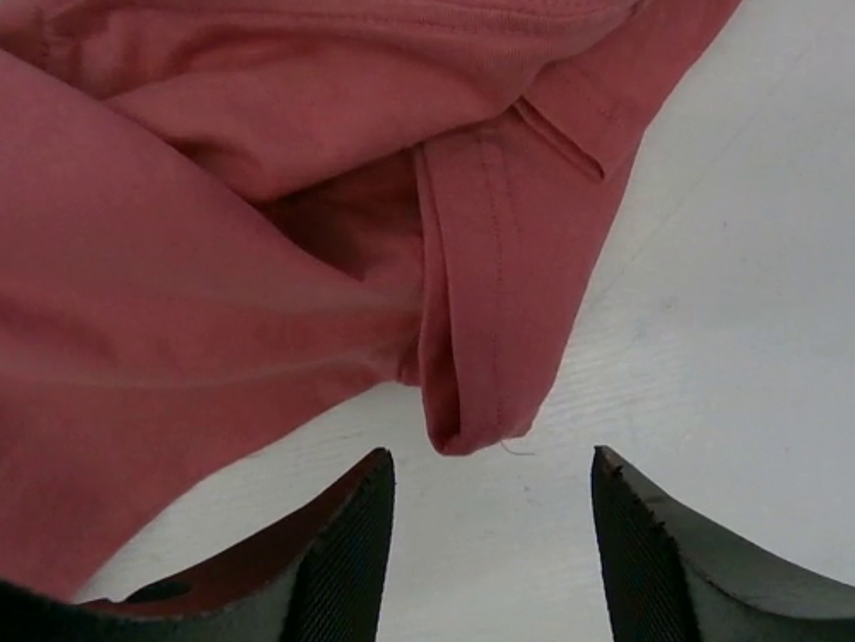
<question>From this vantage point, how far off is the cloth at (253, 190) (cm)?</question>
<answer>16.5</answer>
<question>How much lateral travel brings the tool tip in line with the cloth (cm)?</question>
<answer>6.0 left</answer>
